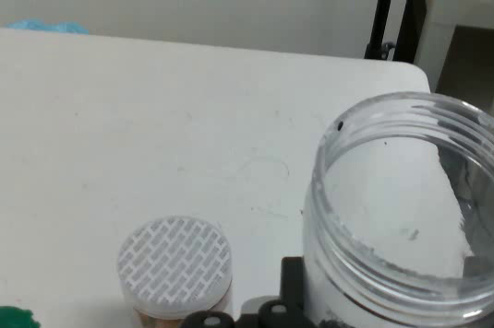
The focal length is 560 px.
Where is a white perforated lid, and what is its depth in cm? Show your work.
Pixel: (174, 265)
Endpoints: (118, 273), (230, 261)
Size in the image = √((230 - 118)² + (273 - 261)²) = 113 px
Physical size ≈ 6.1 cm
Depth = focal length · physical size / size in the image = 560 · 6.1 / 113 = 30.2 cm
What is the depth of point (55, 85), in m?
0.605
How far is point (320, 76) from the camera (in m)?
0.651
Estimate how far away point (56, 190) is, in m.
0.504
